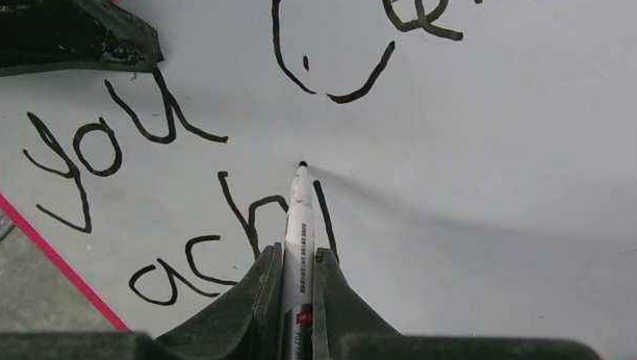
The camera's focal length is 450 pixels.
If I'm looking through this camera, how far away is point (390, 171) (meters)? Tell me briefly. Point (390, 171) has a depth from the camera of 0.190 meters.
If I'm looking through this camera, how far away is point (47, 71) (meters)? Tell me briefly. Point (47, 71) has a depth from the camera of 0.162 meters.
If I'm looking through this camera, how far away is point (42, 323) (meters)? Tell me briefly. Point (42, 323) has a depth from the camera of 0.425 meters.
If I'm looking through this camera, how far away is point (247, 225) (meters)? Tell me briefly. Point (247, 225) has a depth from the camera of 0.208 meters.
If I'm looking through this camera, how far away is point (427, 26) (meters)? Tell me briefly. Point (427, 26) has a depth from the camera of 0.160 meters.
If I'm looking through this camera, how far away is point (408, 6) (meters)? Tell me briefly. Point (408, 6) has a depth from the camera of 0.158 meters.
